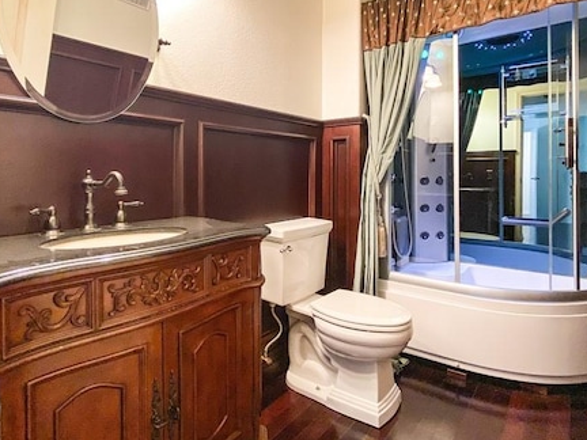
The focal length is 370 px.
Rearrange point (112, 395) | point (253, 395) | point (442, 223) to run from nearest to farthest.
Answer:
point (112, 395) → point (253, 395) → point (442, 223)

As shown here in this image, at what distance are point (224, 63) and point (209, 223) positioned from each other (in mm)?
842

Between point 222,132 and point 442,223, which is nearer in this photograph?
point 222,132

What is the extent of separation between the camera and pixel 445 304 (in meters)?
2.11

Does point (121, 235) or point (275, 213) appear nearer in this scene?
point (121, 235)

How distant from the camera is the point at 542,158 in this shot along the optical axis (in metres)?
2.71

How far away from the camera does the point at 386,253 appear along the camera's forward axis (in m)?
2.36

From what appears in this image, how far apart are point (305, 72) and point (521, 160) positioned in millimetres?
1936

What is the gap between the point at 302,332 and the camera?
1.99m

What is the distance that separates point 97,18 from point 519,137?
9.84 ft

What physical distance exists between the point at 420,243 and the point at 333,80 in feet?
4.51

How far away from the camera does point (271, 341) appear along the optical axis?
2076mm

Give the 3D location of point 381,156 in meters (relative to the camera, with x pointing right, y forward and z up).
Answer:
(0.54, 2.28, 0.40)

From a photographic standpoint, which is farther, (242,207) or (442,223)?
(442,223)

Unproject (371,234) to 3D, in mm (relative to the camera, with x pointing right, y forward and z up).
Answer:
(482, 2298, -81)

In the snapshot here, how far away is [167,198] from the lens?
157 centimetres

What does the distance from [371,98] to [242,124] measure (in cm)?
91

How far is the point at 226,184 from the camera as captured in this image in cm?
182

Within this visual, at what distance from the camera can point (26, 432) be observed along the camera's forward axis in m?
0.74

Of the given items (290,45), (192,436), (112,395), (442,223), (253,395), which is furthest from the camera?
(442,223)

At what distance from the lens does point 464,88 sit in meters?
2.73

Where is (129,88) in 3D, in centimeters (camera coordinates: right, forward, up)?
(-63, 138, 50)

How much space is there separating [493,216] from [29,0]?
322 centimetres
